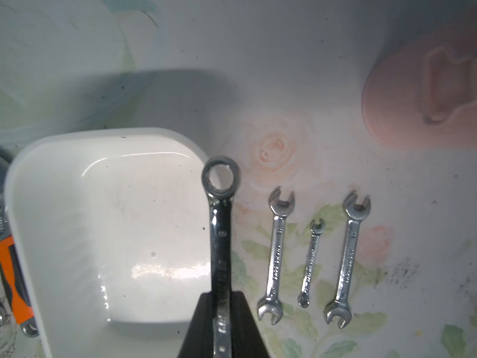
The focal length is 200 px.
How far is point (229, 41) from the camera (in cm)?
19.3
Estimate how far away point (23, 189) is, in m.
0.159
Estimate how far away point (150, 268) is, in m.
0.232
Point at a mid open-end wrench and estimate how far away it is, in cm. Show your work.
Location: (318, 228)
Edges: (303, 307), (318, 224)
Apparent span = √((318 - 303)² + (307 - 224)²) = 84 px
True span ≈ 9.8 cm
Depth = focal length · true span / apparent span = 200 · 9.8 / 84 = 23.3 cm
